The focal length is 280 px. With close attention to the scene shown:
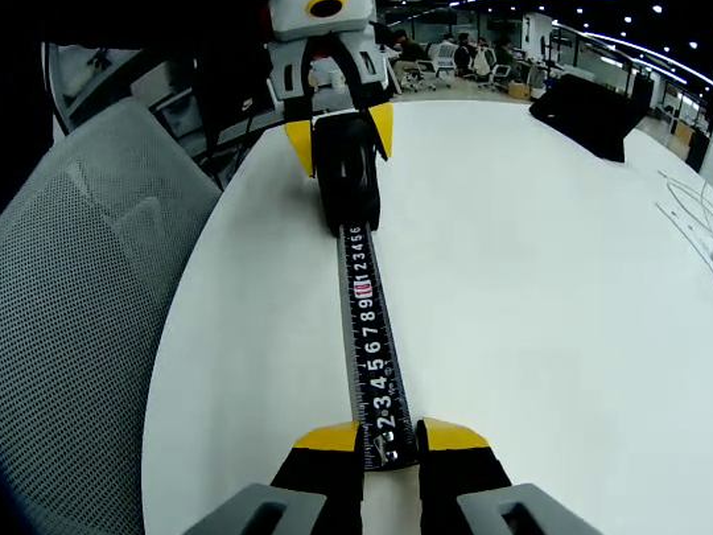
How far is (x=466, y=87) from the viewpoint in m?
3.69

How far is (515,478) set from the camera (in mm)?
86

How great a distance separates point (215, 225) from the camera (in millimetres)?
282

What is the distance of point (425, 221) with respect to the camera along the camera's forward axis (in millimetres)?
222

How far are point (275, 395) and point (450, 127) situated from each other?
0.42 meters

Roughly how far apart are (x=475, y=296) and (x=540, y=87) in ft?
17.44

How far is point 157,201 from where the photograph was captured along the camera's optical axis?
9.63 inches

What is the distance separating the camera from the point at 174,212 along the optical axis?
267 millimetres

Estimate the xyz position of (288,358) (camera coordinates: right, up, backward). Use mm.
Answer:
(-41, -53, -155)

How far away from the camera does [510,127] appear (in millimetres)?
379

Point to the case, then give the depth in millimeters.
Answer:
(349,185), 194 millimeters

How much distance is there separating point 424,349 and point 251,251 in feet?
0.55

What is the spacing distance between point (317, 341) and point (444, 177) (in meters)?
0.21

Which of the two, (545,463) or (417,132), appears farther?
(417,132)

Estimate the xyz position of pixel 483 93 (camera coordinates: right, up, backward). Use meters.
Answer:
(1.892, 2.801, -3.448)

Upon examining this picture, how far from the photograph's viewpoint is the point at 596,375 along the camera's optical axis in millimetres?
108
